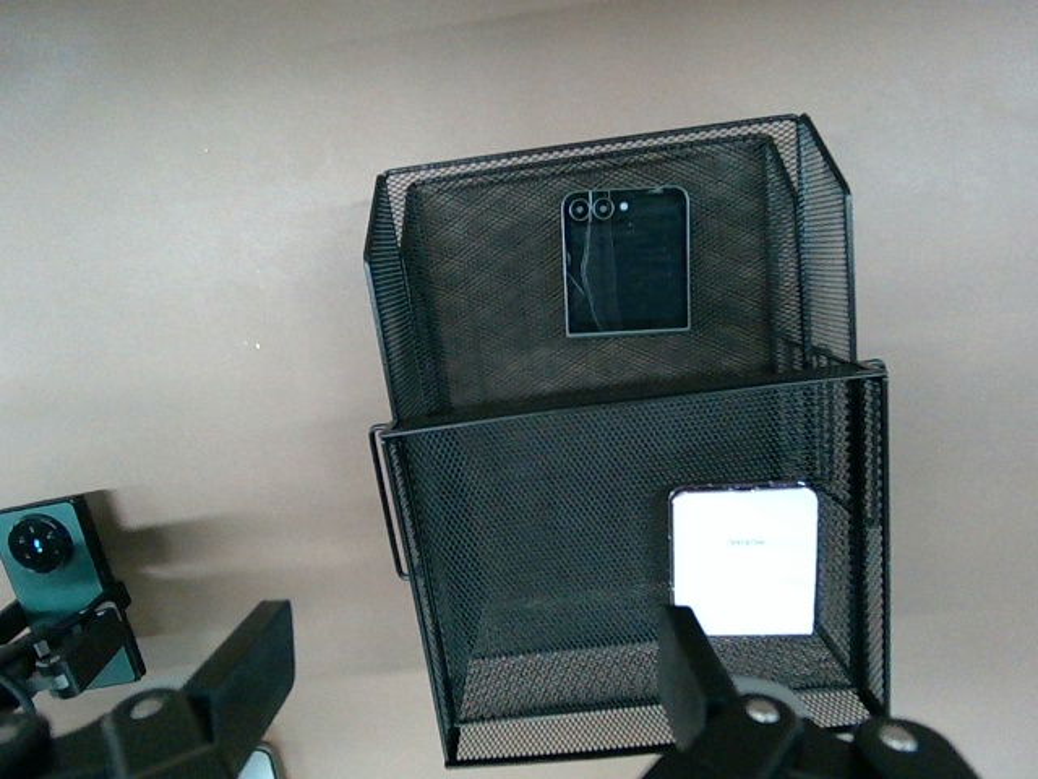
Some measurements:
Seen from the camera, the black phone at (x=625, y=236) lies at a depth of 354 millimeters.
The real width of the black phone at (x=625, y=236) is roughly 72 millimeters.
